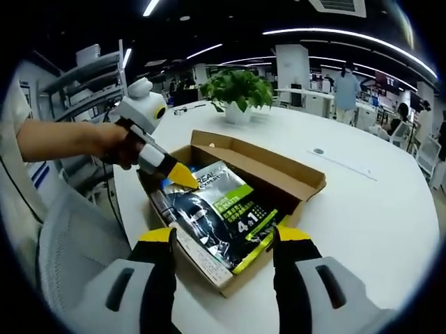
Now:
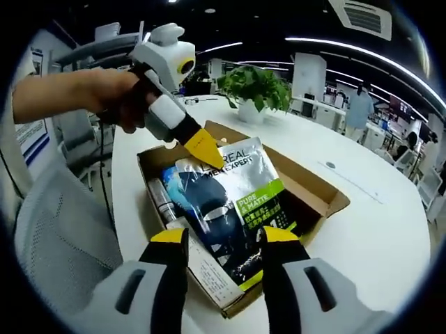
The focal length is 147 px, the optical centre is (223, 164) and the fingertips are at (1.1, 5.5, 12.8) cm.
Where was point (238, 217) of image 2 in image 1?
[217, 215]
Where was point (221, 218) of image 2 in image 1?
[202, 217]
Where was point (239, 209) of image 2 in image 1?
[216, 209]
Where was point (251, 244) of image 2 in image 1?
[236, 234]
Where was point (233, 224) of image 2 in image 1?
[214, 220]
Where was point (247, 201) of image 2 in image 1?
[221, 202]
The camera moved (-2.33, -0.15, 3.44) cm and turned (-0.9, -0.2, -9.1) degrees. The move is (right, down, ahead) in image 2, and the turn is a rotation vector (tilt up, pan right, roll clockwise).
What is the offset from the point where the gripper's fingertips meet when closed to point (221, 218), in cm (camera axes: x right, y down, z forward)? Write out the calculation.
In image 1: (202, 217)
Lens distortion: too large to triangulate
Depth by eye ≈ 14.0 cm
Right of the camera ≈ -0.3 cm
Down from the camera ≈ 5.4 cm
From the fingertips = (right, down, depth) - fingertips = (-0.3, 5.4, 14.0) - (1.1, 5.5, 12.8) = (-1.4, -0.1, 1.2) cm
Is that point where the fingertips would close? maybe
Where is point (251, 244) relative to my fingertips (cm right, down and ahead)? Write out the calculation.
In image 1: (236, 234)
Lens distortion: too large to triangulate
Depth by eye ≈ 13.7 cm
Right of the camera ≈ 3.0 cm
Down from the camera ≈ 8.5 cm
From the fingertips = (right, down, depth) - fingertips = (3.0, 8.5, 13.7) - (1.1, 5.5, 12.8) = (1.9, 3.0, 0.9) cm
Is that point where the fingertips would close? no
